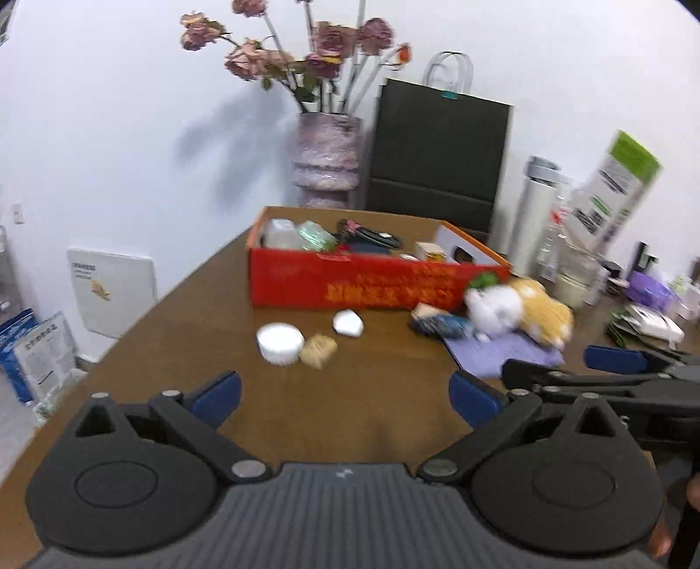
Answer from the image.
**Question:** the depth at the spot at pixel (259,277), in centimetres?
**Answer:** 34.0 cm

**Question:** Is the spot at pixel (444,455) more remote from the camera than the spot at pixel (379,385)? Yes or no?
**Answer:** No

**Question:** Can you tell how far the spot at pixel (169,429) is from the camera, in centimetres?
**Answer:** 7.3 cm

